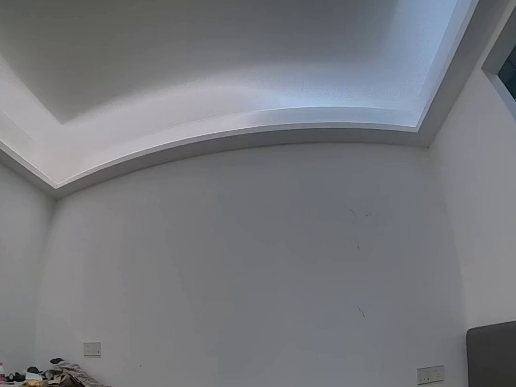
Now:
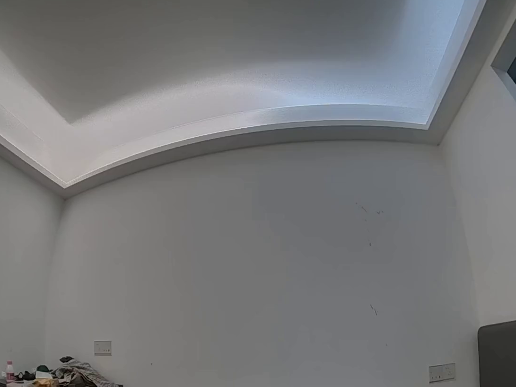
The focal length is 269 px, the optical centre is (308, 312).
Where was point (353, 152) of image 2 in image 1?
[343, 154]
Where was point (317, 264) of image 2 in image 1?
[305, 266]
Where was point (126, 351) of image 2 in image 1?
[115, 353]
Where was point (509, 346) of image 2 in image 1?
[497, 348]
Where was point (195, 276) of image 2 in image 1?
[184, 277]
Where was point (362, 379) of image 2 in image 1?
[351, 381]
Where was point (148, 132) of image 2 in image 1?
[140, 133]
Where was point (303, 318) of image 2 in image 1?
[291, 320]
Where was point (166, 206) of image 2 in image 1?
[156, 208]
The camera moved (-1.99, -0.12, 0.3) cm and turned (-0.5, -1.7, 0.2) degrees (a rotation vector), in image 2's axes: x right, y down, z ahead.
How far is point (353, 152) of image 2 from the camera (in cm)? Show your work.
In image 1: (343, 154)
Lens distortion: too large to triangulate
Estimated depth ≈ 164.0 cm
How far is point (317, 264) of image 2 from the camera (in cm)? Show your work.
In image 1: (305, 266)
Lens distortion: small
With the camera's turn undone = (305, 266) rotated by (0.5, 1.7, -0.2) degrees = (313, 264)
Parallax in x = 313 - 317 = -4 px, too small to triangulate
Estimated depth ≈ 154.1 cm
